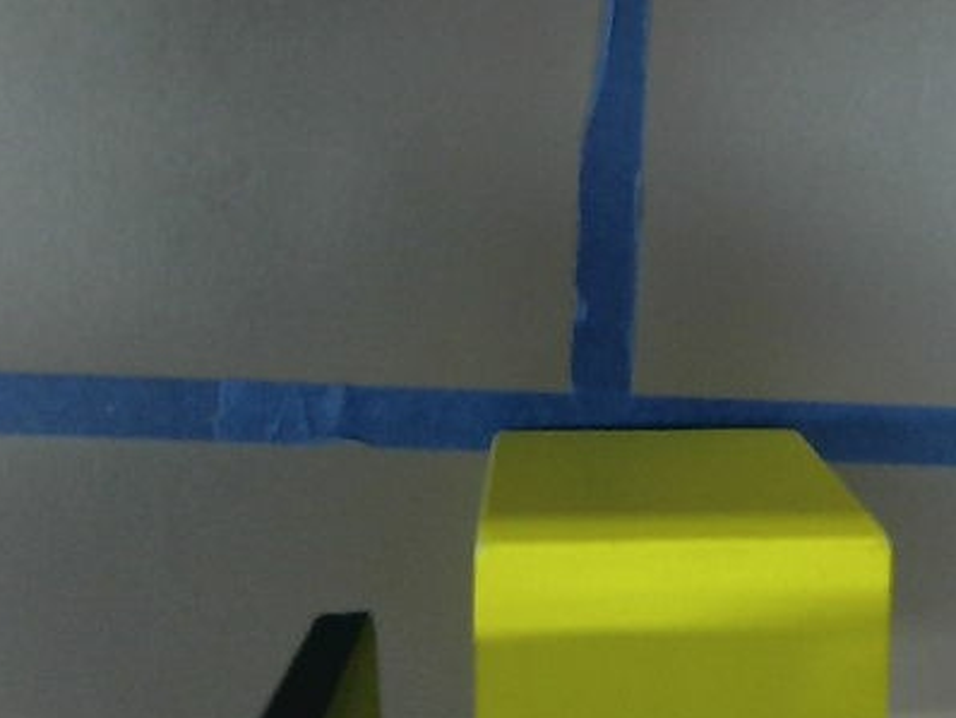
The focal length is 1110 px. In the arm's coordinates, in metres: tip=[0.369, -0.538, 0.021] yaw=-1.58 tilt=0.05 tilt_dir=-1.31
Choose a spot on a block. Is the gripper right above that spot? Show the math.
Block: pixel (676, 611)
Spot straight below the gripper: (707, 630)
Gap right in the picture ≈ -0.007 m
Gap up in the picture ≈ 0.014 m
Picture right, in the arm's axes = (cos(yaw), sin(yaw)) = (cos(-1.58), sin(-1.58)) = (-0.009, -1.000)
Picture up, in the arm's axes = (-sin(yaw), cos(yaw)) = (1.000, -0.009)
Move = gap right * picture right + gap up * picture up = -0.007 * (-0.009, -1.000) + 0.014 * (1.000, -0.009) = (0.014, 0.007) m
Goal = tip + move = (0.369, -0.538) + (0.014, 0.007) = (0.383, -0.531) m
Distance to move = sqrt(0.014^2 + 0.007^2) = 0.016 m
Lined up (within 0.02 m)? 0.016 < 0.02, so yes
